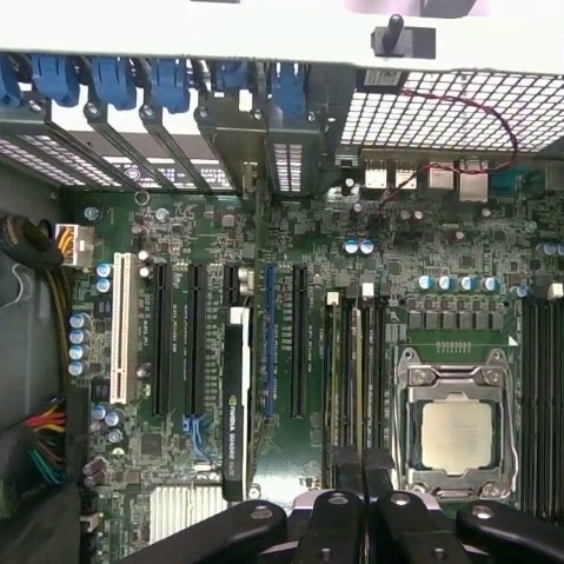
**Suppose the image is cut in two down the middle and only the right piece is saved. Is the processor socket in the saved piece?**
yes

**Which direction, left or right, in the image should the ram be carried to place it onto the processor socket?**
right

